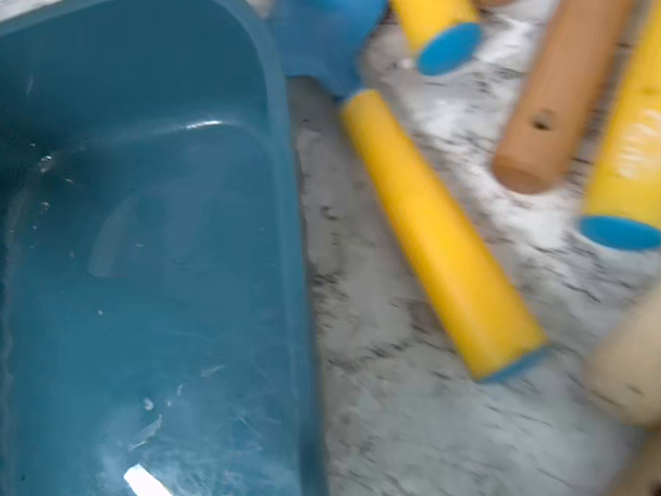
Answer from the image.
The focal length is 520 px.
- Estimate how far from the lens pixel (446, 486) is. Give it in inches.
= 7.0
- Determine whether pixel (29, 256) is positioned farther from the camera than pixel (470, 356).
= yes
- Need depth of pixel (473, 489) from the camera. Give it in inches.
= 6.9
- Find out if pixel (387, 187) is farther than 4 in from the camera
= yes
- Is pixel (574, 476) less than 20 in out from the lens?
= yes
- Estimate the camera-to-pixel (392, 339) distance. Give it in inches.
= 7.6
